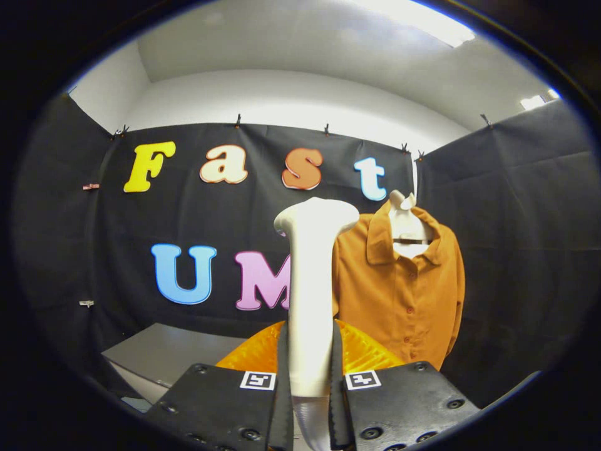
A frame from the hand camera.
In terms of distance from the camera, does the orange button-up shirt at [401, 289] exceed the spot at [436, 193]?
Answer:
No.
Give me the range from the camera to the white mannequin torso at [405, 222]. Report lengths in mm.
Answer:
Around 466 millimetres.
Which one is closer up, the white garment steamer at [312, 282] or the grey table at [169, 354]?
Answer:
The white garment steamer is in front.
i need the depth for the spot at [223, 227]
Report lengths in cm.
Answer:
Maybe 87.3 centimetres.
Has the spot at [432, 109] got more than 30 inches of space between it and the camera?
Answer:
Yes.
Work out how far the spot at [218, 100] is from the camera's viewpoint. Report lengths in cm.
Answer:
Approximately 98.8 centimetres.
